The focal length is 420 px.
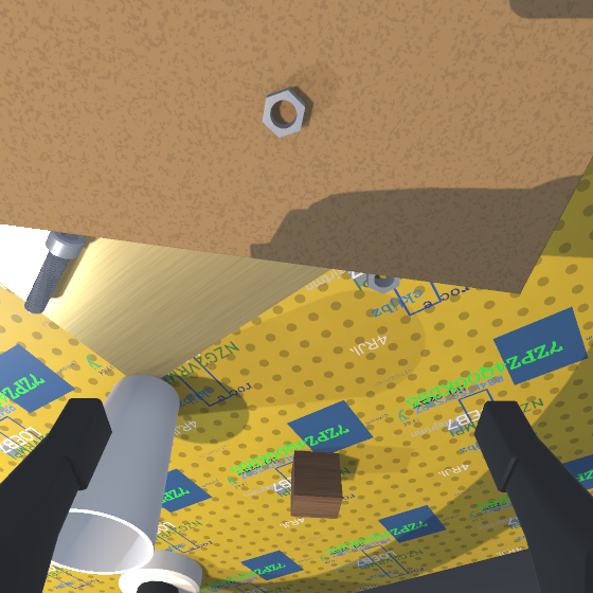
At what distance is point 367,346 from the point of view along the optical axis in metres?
0.303

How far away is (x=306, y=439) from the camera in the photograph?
36.1cm

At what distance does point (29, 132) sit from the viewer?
0.149 m

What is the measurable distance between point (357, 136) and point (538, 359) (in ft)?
0.805

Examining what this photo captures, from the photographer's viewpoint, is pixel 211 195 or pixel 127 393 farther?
pixel 127 393

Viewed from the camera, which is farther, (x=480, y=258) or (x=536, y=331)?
(x=536, y=331)

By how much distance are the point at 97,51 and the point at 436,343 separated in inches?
10.17

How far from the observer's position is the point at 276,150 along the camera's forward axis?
0.151m

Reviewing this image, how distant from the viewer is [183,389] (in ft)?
1.078

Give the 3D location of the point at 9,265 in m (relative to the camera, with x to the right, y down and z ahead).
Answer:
(-0.181, -0.020, 0.267)

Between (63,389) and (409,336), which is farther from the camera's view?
(63,389)

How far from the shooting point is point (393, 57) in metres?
0.135

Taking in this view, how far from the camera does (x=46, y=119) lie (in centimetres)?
14.6

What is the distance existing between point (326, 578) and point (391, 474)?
21.2 centimetres

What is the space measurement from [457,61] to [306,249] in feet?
0.270

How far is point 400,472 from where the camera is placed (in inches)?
15.20

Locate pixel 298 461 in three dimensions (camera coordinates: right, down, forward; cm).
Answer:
(0.1, 14.0, 36.0)
